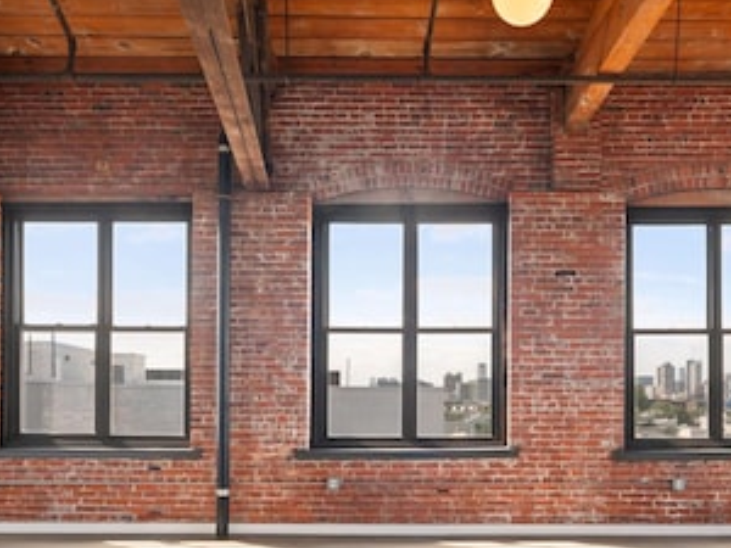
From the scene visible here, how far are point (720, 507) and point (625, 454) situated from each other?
925mm

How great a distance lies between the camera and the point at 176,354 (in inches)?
272

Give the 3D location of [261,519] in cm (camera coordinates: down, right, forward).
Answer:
(202, -83, 637)

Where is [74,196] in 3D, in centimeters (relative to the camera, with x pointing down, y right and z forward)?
(-62, -240, 696)

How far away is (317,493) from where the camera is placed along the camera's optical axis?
636 centimetres

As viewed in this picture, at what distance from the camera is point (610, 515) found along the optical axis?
6.09 m

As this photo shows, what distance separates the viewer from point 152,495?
6533 mm

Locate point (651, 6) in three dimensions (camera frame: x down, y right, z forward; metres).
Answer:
(-1.61, 1.74, 4.70)

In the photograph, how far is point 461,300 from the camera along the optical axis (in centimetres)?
671

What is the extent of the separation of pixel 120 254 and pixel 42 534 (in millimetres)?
2392

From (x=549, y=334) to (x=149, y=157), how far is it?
3.65 metres

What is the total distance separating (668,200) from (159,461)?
189 inches

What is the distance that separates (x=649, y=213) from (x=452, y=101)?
1.94 m

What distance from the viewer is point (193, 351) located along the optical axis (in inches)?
262

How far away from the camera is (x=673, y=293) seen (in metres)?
6.54

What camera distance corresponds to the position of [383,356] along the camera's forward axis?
22.1 feet

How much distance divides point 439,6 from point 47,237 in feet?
12.7

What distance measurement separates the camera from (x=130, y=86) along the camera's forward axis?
6918 millimetres
